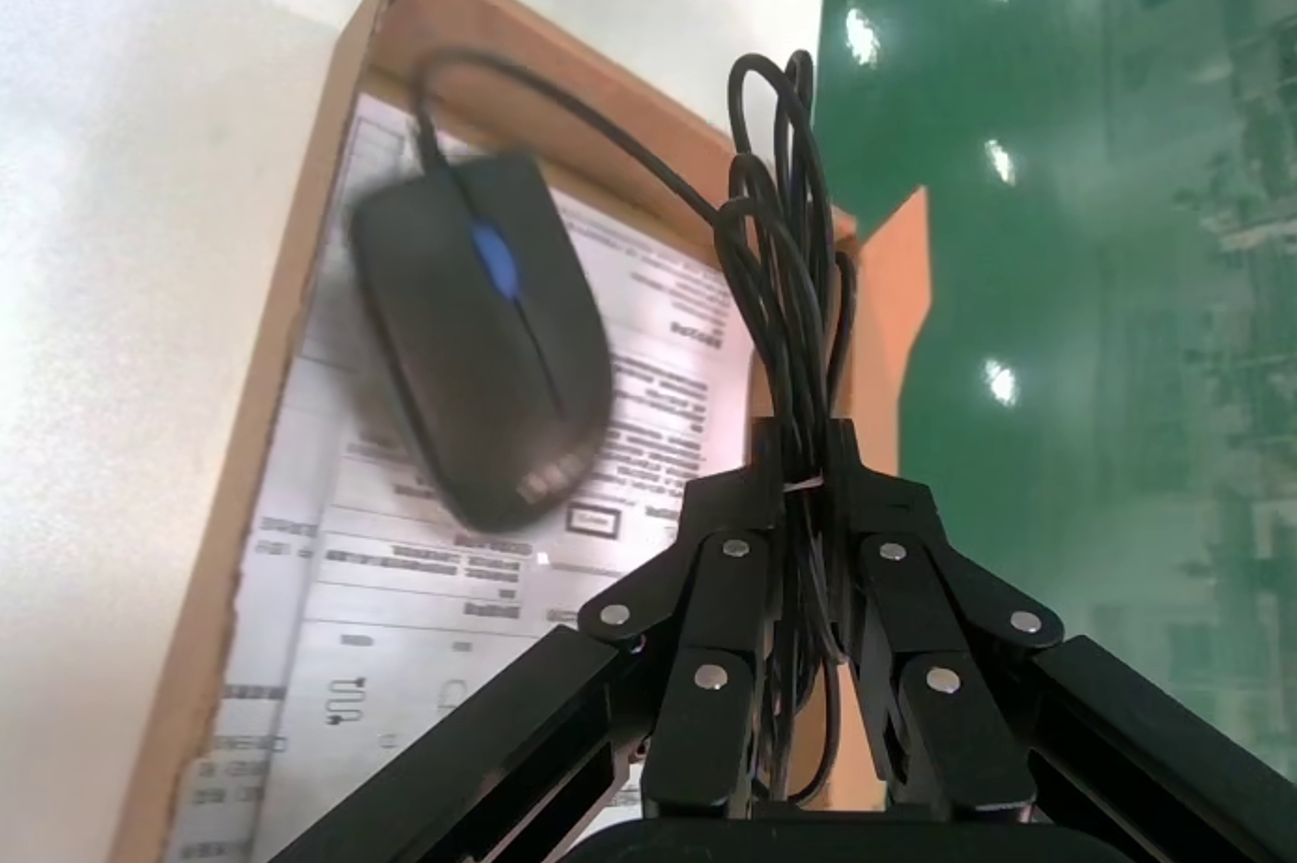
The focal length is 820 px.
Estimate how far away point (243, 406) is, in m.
0.207
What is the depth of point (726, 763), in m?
0.078
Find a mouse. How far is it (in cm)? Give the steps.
Pixel: (483, 333)
Edges: (435, 168), (545, 513)
Span in the image = √((545 − 435)² + (513 − 168)²) = 362 px
Real span ≈ 10.7 cm
Depth = focal length × real span ÷ span in the image = 820 × 10.7 ÷ 362 = 24.2 cm
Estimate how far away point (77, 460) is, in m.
0.191
